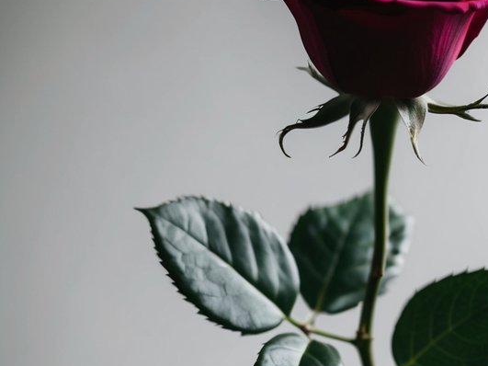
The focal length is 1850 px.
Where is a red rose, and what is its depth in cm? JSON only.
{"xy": [384, 8], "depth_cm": 51.4}
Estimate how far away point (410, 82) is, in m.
0.529
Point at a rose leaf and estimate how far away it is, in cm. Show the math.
Position in the image: (224, 262)
Opposite edges: (153, 206), (289, 313)
Apparent size = √((289 - 153)² + (313 - 206)²) = 173 px
Physical size ≈ 5.1 cm
Distance = focal length · physical size / apparent size = 1850 · 5.1 / 173 = 54.5 cm
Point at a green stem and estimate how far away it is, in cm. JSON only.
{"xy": [379, 257], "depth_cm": 56.3}
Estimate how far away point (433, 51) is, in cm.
52.5
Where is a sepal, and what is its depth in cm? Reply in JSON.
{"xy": [465, 108], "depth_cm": 52.8}
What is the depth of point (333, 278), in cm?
59.4
